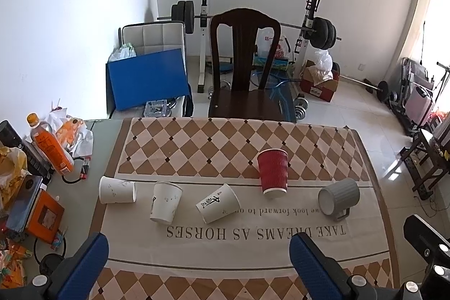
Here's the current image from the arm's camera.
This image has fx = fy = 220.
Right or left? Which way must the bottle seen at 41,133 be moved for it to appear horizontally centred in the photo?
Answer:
right
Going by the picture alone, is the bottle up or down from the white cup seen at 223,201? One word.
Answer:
up
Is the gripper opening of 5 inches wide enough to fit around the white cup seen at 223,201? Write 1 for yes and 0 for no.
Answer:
1
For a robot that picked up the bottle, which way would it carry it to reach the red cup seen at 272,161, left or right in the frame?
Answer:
right
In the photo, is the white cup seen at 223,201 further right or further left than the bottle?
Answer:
right
